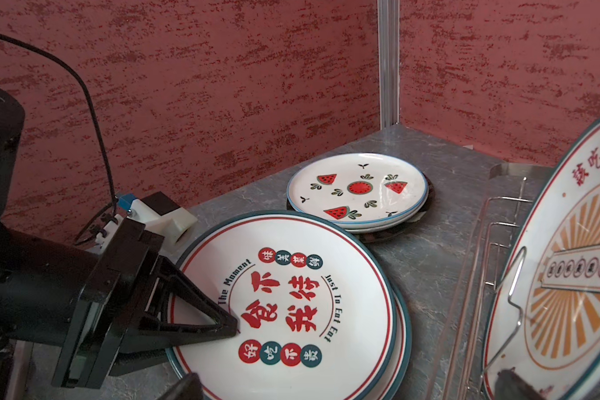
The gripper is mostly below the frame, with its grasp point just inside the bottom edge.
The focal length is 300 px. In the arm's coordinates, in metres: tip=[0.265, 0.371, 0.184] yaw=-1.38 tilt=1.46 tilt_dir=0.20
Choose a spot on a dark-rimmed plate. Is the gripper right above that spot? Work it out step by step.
Dark-rimmed plate: at (378, 237)
Going straight down, the gripper lands: below the picture
Offset right in the picture ~ 0.034 m
Offset up in the picture ~ 0.254 m
Picture right, in the arm's axes = (cos(yaw), sin(yaw)) = (cos(-1.38), sin(-1.38)) = (0.190, -0.982)
Picture up, in the arm's axes = (-sin(yaw), cos(yaw)) = (0.982, 0.190)
Move = offset right * picture right + offset up * picture up = 0.034 * (0.190, -0.982) + 0.254 * (0.982, 0.190) = (0.256, 0.015) m
Target = tip + move = (0.265, 0.371) + (0.256, 0.015) = (0.521, 0.386) m
Length of the move = sqrt(0.256**2 + 0.015**2) = 0.256 m
Lined up (within 0.02 m)? 0.256 >= 0.02, so no
